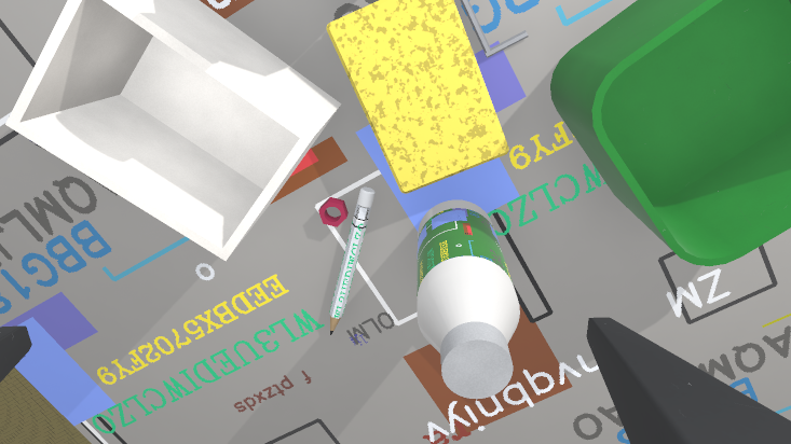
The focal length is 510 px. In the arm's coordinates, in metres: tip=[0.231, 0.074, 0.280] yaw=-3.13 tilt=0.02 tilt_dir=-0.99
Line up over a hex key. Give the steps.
Hex key: at (469, 9)
Spot straight below the gripper: (383, 116)
Error right in the picture: about 0.051 m
Error up in the picture: about 0.057 m
Picture right, in the arm's axes = (cos(yaw), sin(yaw)) = (cos(-3.13), sin(-3.13)) = (-1.000, -0.012)
Picture up, in the arm's axes = (-sin(yaw), cos(yaw)) = (0.012, -1.000)
Move = error right * picture right + error up * picture up = 0.051 * (-1.000, -0.012) + 0.057 * (0.012, -1.000) = (-0.050, -0.058) m
New position = tip + move = (0.231, 0.074) + (-0.050, -0.058) = (0.181, 0.016) m
Distance to move = sqrt((-0.050)^2 + (-0.058)^2) = 0.077 m
Already lined up (within 0.02 m)? 0.077 >= 0.02, so no
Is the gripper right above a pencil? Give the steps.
Pencil: at (351, 255)
Spot straight below the gripper: (383, 116)
Error right in the picture: about -0.025 m
Error up in the picture: about -0.096 m
Picture right, in the arm's axes = (cos(yaw), sin(yaw)) = (cos(-3.13), sin(-3.13)) = (-1.000, -0.012)
Picture up, in the arm's axes = (-sin(yaw), cos(yaw)) = (0.012, -1.000)
Move = error right * picture right + error up * picture up = -0.025 * (-1.000, -0.012) + (-0.096) * (0.012, -1.000) = (0.024, 0.096) m
New position = tip + move = (0.231, 0.074) + (0.024, 0.096) = (0.255, 0.170) m
Distance to move = sqrt(0.024^2 + 0.096^2) = 0.099 m
Lined up (within 0.02 m)? 0.099 >= 0.02, so no
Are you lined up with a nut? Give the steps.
Nut: at (330, 219)
Spot straight below the gripper: (383, 116)
Error right in the picture: about -0.038 m
Error up in the picture: about -0.072 m
Picture right, in the arm's axes = (cos(yaw), sin(yaw)) = (cos(-3.13), sin(-3.13)) = (-1.000, -0.012)
Picture up, in the arm's axes = (-sin(yaw), cos(yaw)) = (0.012, -1.000)
Move = error right * picture right + error up * picture up = -0.038 * (-1.000, -0.012) + (-0.072) * (0.012, -1.000) = (0.037, 0.072) m
New position = tip + move = (0.231, 0.074) + (0.037, 0.072) = (0.268, 0.146) m
Distance to move = sqrt(0.037^2 + 0.072^2) = 0.081 m
Lined up (within 0.02 m)? 0.081 >= 0.02, so no
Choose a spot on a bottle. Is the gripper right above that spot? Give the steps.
Bottle: at (465, 299)
Spot straight below the gripper: (383, 116)
Error right in the picture: about 0.041 m
Error up in the picture: about -0.068 m
Picture right, in the arm's axes = (cos(yaw), sin(yaw)) = (cos(-3.13), sin(-3.13)) = (-1.000, -0.012)
Picture up, in the arm's axes = (-sin(yaw), cos(yaw)) = (0.012, -1.000)
Move = error right * picture right + error up * picture up = 0.041 * (-1.000, -0.012) + (-0.068) * (0.012, -1.000) = (-0.042, 0.068) m
New position = tip + move = (0.231, 0.074) + (-0.042, 0.068) = (0.189, 0.142) m
Distance to move = sqrt((-0.042)^2 + 0.068^2) = 0.080 m
Lined up (within 0.02 m)? 0.080 >= 0.02, so no
